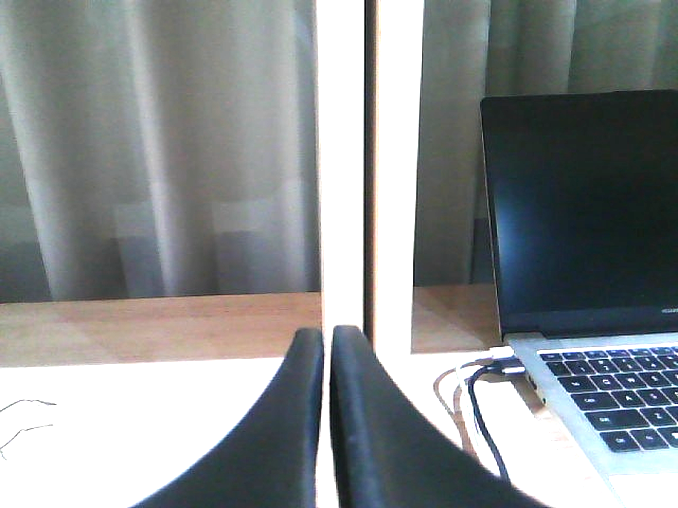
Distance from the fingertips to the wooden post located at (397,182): 5 inches.
